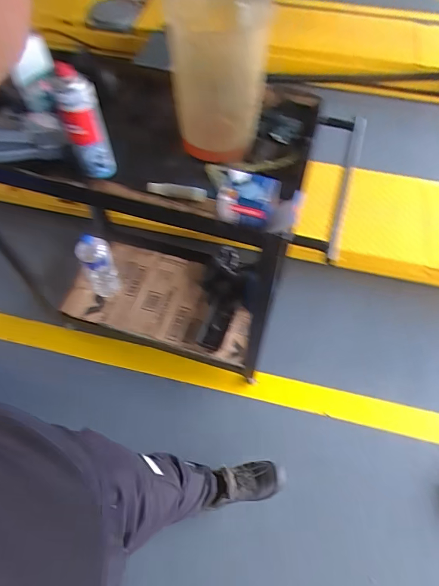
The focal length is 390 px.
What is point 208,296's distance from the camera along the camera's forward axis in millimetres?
1544

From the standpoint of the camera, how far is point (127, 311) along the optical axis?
1556 mm

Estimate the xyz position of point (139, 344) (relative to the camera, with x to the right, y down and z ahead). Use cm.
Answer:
(-31.4, 20.2, 152.0)

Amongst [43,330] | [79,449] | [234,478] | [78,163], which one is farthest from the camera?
[43,330]

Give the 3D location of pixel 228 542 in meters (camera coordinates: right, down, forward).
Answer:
(0.028, 0.808, 1.260)

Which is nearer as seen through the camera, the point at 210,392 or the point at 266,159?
the point at 266,159

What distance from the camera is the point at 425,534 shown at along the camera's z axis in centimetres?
120.1

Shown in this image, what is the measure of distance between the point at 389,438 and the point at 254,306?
2.101 feet

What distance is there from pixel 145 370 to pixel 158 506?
0.712 m

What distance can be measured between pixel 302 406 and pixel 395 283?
69.8 centimetres

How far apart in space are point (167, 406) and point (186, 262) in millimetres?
584

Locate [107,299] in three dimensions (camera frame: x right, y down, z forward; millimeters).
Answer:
(-445, 25, 1536)

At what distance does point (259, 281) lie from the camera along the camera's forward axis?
1.422 meters

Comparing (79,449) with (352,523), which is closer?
(79,449)

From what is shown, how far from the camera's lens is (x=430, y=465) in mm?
1264

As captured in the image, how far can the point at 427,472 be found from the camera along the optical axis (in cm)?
125.7

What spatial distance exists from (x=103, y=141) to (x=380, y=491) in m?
1.311

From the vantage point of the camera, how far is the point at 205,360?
1.412 metres

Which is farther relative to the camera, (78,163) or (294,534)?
(294,534)

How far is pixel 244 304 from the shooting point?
1.458 m

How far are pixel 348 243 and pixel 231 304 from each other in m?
0.513

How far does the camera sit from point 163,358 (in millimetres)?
1492

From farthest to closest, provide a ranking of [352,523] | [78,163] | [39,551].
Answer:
[352,523] → [78,163] → [39,551]
